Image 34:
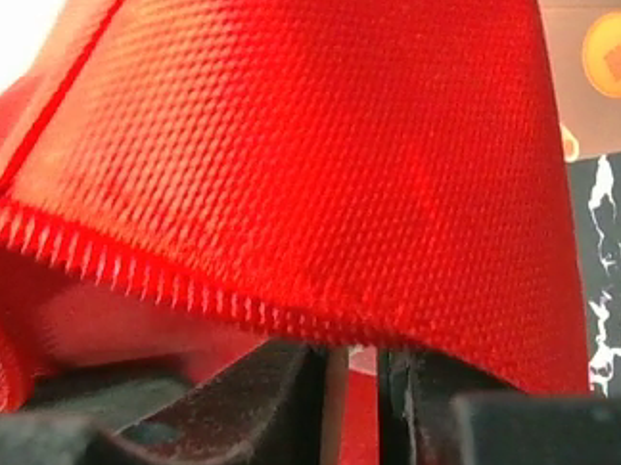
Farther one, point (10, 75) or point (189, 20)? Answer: point (10, 75)
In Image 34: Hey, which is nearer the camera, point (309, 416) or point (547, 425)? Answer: point (547, 425)
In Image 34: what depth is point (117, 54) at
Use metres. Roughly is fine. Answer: 0.09
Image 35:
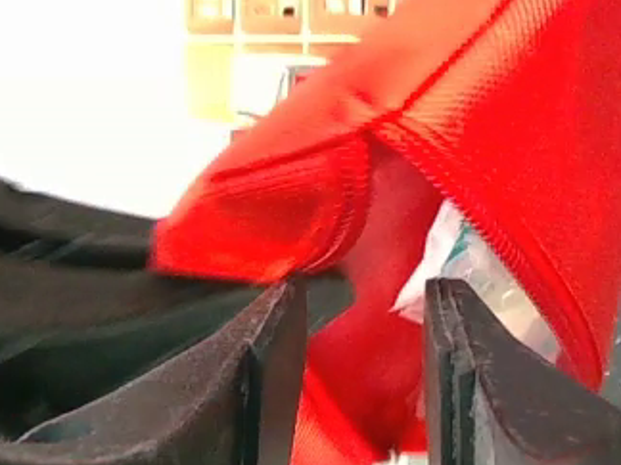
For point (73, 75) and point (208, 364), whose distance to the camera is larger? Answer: point (73, 75)
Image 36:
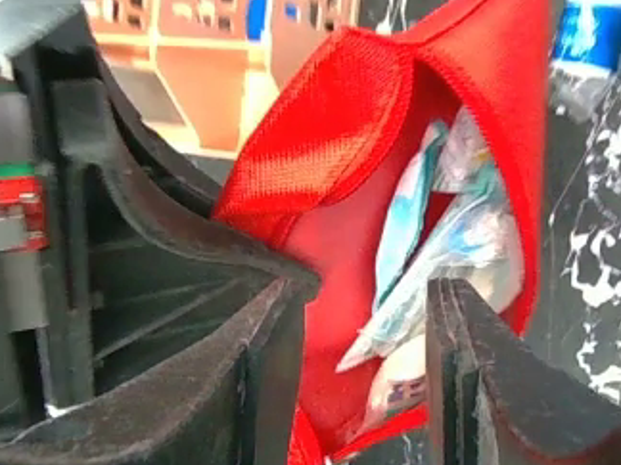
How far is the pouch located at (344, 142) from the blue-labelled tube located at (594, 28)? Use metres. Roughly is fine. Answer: 0.23
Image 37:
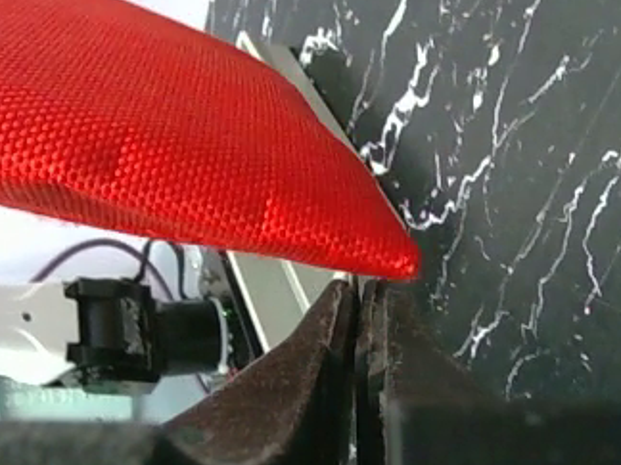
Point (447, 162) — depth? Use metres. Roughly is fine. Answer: 0.36
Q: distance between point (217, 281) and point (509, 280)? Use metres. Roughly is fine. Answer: 0.41
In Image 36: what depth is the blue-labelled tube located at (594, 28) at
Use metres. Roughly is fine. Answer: 0.37
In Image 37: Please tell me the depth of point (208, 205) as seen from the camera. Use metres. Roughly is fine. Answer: 0.11
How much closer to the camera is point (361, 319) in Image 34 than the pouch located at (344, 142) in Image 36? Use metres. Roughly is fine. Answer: 0.10
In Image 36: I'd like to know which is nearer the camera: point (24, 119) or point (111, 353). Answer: point (24, 119)
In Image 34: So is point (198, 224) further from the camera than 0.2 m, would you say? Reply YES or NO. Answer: NO
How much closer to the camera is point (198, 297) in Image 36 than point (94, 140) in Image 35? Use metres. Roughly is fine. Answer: 0.46
